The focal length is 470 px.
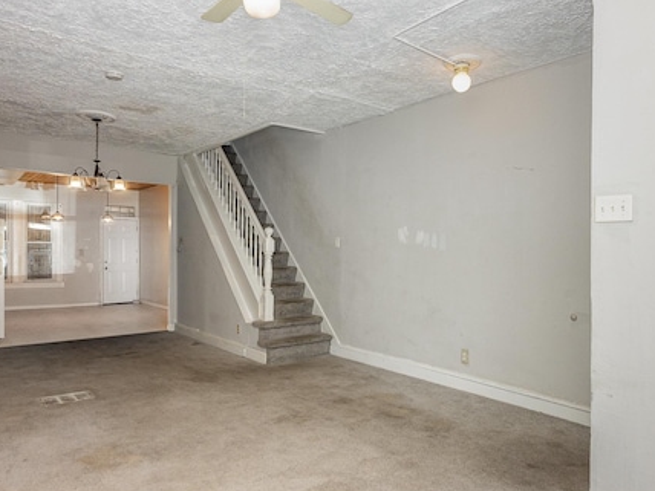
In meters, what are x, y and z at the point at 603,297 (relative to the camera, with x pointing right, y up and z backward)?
(1.25, -0.23, -2.01)

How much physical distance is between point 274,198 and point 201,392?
3.37m

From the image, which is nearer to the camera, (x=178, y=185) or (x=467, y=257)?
(x=467, y=257)

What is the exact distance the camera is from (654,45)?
184 cm

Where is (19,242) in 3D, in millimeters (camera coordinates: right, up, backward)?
(-6368, 65, -10765)

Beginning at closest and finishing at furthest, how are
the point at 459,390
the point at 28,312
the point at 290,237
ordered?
the point at 459,390 < the point at 290,237 < the point at 28,312

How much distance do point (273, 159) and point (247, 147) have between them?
3.07 ft

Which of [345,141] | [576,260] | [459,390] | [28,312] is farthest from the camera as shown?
[28,312]

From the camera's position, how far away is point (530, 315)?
361 cm

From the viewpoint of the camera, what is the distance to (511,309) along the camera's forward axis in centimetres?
375

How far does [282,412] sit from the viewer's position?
3.71 meters

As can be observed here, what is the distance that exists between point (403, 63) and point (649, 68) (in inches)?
79.0

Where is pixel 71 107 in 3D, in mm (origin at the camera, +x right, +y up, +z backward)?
(-2527, 1378, -5085)

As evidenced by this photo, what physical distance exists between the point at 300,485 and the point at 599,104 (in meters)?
2.40

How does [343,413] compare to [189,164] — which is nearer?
[343,413]

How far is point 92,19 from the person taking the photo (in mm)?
3110

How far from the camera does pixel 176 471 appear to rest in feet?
9.09

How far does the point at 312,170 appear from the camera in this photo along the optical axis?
616 centimetres

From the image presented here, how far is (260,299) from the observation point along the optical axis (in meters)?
5.72

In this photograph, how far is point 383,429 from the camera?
130 inches

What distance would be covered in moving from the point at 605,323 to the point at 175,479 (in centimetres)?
235

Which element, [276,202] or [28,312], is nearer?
[276,202]

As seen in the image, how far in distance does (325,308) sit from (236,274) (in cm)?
123
